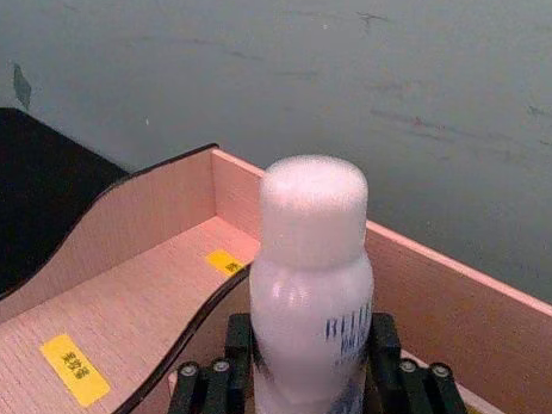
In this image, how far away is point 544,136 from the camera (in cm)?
24.7

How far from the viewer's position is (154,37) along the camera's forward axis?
445mm

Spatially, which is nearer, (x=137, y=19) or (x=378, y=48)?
(x=378, y=48)

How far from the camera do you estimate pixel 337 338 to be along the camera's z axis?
14.0 centimetres

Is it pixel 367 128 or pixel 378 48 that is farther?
pixel 367 128

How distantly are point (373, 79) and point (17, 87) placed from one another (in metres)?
0.66

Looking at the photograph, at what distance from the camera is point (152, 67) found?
0.47 metres

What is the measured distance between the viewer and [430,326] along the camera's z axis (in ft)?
0.78

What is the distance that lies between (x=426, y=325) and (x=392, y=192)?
117 millimetres

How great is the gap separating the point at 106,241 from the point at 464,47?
238mm

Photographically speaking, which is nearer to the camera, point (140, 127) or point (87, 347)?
point (87, 347)

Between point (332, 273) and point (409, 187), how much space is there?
0.20 meters

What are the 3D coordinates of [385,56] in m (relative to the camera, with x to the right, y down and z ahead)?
(0.069, -0.095, 0.290)

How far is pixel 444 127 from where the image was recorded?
284 millimetres

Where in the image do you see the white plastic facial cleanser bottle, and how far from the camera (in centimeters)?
[311,253], 13.0 centimeters

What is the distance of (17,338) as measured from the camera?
25.2 cm

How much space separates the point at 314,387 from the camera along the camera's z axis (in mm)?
148

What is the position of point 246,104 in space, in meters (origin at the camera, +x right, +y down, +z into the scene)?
(-0.025, -0.088, 0.398)
